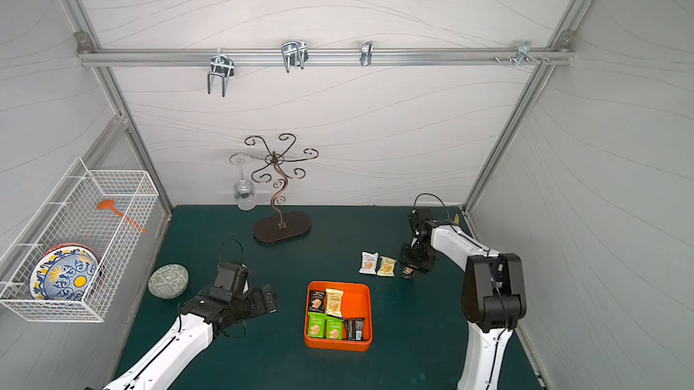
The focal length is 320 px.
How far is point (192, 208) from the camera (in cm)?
124.9
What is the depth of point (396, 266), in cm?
104.6
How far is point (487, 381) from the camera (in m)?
0.627
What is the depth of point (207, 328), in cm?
55.6
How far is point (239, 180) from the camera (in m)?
0.941
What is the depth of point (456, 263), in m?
0.679
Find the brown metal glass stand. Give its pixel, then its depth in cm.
(294, 226), 116.2 cm
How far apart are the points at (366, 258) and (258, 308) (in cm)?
46.2
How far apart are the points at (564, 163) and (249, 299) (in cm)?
88.2
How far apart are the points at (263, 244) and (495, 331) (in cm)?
75.0
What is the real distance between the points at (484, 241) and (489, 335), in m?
0.694
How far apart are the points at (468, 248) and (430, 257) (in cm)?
21.7
